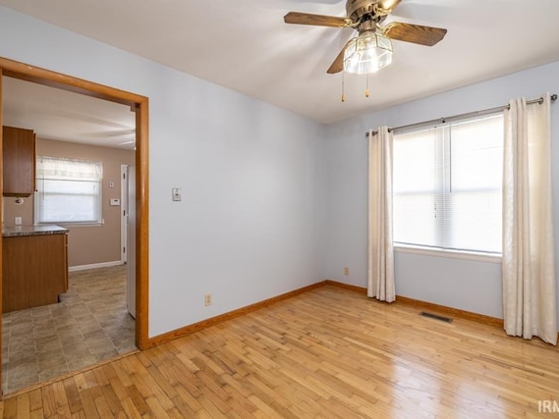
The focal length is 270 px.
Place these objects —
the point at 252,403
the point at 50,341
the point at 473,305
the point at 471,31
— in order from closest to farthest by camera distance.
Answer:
the point at 252,403 < the point at 471,31 < the point at 50,341 < the point at 473,305

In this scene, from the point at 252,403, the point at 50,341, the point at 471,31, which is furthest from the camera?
the point at 50,341

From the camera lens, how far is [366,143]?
155 inches

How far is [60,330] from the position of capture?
2.71m

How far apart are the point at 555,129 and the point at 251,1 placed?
3.01 meters

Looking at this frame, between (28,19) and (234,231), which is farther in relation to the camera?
(234,231)

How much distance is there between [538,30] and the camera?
212 cm

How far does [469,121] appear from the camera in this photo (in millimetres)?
3106

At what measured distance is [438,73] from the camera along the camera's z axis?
2756 mm

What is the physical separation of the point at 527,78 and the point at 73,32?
4.14 meters

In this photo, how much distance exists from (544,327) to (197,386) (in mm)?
3138

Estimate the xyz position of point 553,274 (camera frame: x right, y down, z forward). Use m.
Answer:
(2.52, 0.60, 2.54)

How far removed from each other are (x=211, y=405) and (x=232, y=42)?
2.69 meters

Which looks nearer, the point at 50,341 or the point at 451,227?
the point at 50,341

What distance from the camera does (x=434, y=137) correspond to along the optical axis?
3360 mm

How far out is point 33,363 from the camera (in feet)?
6.90

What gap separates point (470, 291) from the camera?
10.1 feet

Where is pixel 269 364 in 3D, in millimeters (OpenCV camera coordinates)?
(-84, 1263, 2165)

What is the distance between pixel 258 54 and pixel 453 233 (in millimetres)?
2931

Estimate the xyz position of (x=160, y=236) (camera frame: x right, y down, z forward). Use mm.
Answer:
(-1133, 260, 2491)

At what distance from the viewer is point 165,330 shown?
2505 mm

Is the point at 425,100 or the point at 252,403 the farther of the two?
the point at 425,100

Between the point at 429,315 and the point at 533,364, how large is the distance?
1019 mm
